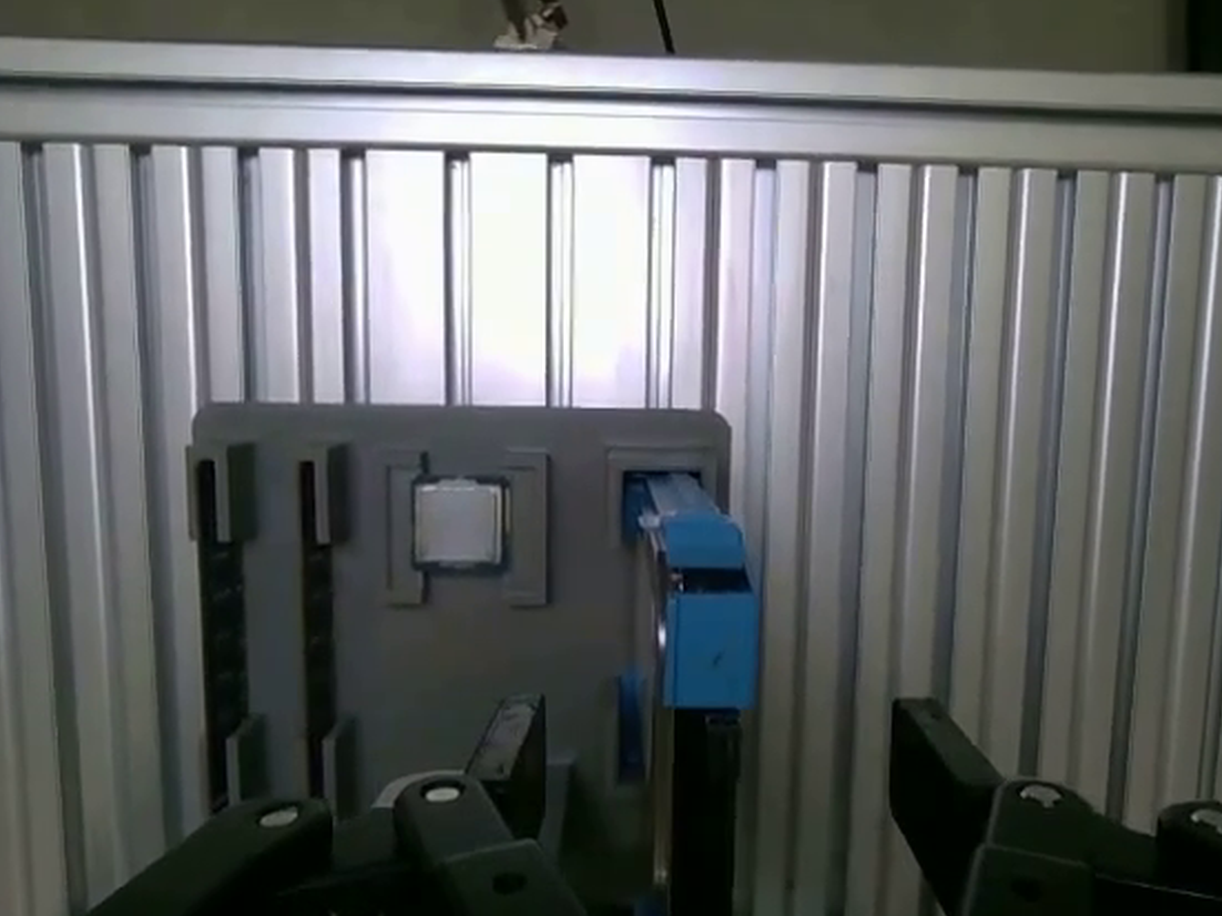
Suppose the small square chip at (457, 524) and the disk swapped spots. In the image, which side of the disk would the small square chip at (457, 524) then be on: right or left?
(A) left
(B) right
(B) right

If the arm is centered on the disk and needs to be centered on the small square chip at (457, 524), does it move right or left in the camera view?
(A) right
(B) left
(B) left

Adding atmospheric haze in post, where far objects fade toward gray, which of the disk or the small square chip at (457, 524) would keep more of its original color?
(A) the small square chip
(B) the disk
(B) the disk

